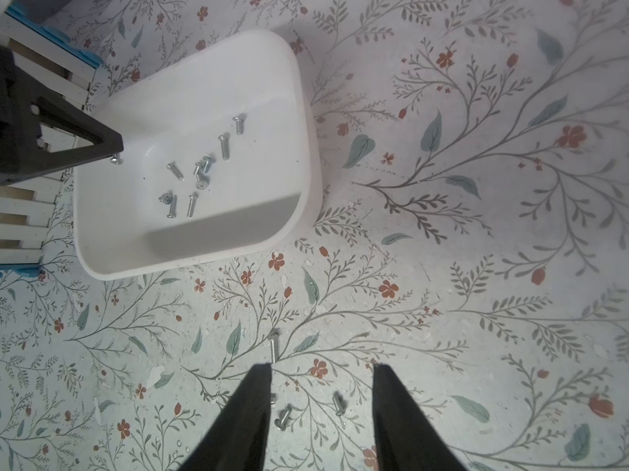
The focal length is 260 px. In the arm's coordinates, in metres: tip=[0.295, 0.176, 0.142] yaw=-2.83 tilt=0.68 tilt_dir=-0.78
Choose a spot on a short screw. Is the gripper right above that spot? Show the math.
Short screw: pixel (337, 396)
Where the gripper would land: (377, 317)
Offset right in the picture ≈ -0.034 m
Offset up in the picture ≈ -0.063 m
Picture right, in the arm's axes = (cos(yaw), sin(yaw)) = (cos(-2.83), sin(-2.83)) = (-0.952, -0.307)
Picture up, in the arm's axes = (-sin(yaw), cos(yaw)) = (0.307, -0.952)
Move = offset right × picture right + offset up × picture up = -0.034 × (-0.952, -0.307) + (-0.063) × (0.307, -0.952) = (0.013, 0.070) m
New position = tip + move = (0.295, 0.176) + (0.013, 0.070) = (0.308, 0.246) m
Distance to move = √(0.013² + 0.070²) = 0.071 m
Lined up (within 0.02 m)? 0.071 ≥ 0.02, so no
